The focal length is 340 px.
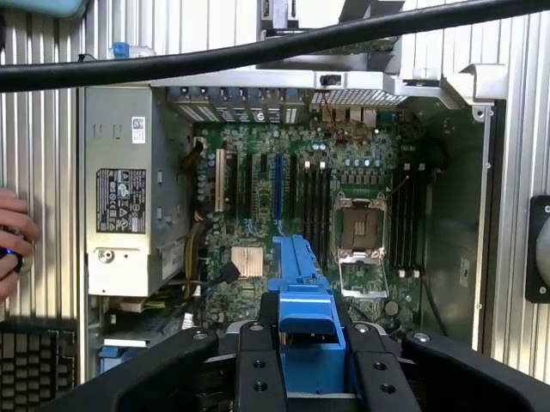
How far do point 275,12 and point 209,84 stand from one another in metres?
0.23

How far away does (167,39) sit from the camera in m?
0.49

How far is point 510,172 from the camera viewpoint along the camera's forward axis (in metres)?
0.49

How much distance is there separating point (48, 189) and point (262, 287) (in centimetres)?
35.5

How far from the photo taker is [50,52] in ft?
1.60

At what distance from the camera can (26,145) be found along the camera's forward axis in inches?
19.73

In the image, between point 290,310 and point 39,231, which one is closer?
point 290,310

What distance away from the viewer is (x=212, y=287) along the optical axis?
489 millimetres

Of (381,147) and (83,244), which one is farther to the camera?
(381,147)

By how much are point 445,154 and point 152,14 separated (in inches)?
17.74

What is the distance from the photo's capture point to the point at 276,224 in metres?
0.47

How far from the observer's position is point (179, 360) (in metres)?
0.09

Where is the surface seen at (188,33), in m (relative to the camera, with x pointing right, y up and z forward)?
(-0.125, 0.256, 0.485)

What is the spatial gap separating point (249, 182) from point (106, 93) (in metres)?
0.21

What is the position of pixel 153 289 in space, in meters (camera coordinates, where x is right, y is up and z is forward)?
(-0.127, -0.084, 0.352)

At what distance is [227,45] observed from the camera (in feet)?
1.60

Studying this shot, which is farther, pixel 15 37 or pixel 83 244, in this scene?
pixel 15 37

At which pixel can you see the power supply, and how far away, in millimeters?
[129, 207], 333 millimeters
